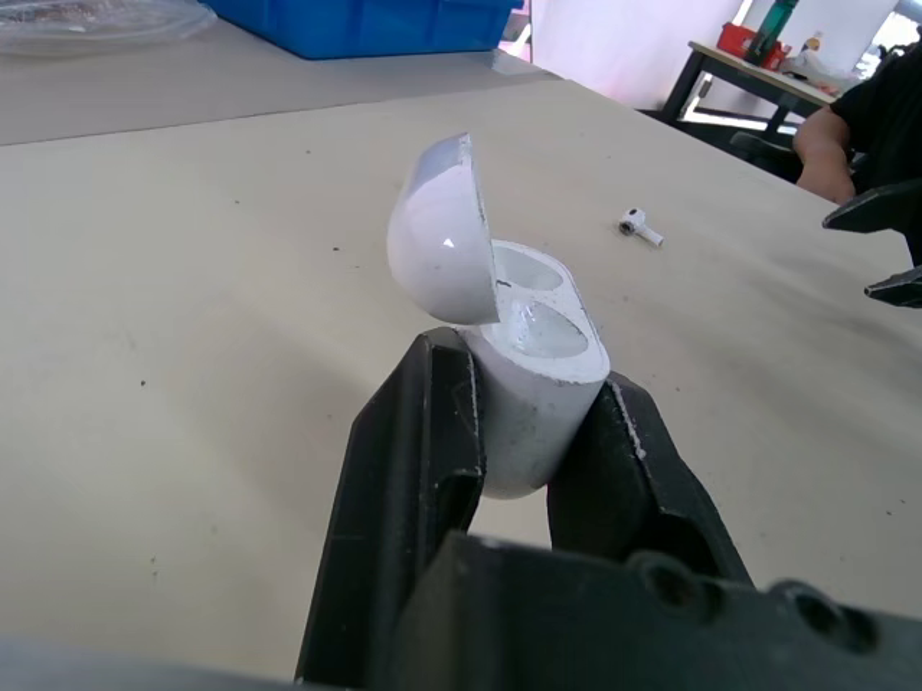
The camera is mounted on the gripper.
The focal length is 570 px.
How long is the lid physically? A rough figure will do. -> 2 centimetres
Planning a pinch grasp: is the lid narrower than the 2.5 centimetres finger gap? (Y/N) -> Y
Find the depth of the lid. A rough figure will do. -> 7 centimetres
